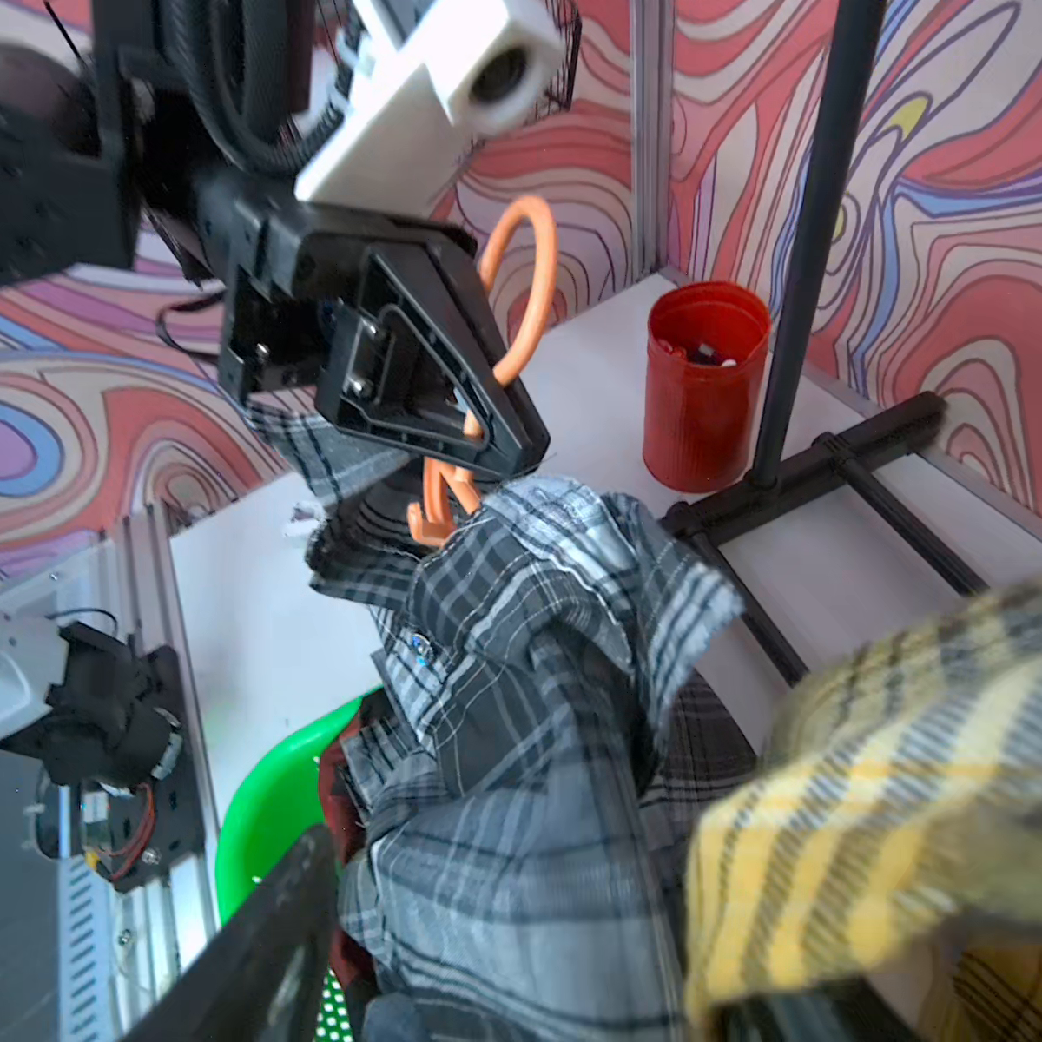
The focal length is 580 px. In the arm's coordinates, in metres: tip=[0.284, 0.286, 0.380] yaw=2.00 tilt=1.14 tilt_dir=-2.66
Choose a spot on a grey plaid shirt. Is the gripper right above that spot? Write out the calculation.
Grey plaid shirt: at (518, 913)
Where the gripper would land: (551, 902)
Gap right in the picture ≈ -0.008 m
Gap up in the picture ≈ -0.002 m
Picture right, in the arm's axes = (cos(yaw), sin(yaw)) = (cos(2.00), sin(2.00)) = (-0.416, 0.909)
Picture up, in the arm's axes = (-sin(yaw), cos(yaw)) = (-0.909, -0.416)
Move = gap right · picture right + gap up · picture up = -0.008 · (-0.416, 0.909) + (-0.002) · (-0.909, -0.416) = (0.005, -0.006) m
New position = tip + move = (0.284, 0.286) + (0.005, -0.006) = (0.289, 0.280) m
Distance to move = √(0.005² + (-0.006)²) = 0.008 m
Lined up (within 0.02 m)? 0.008 < 0.02, so yes
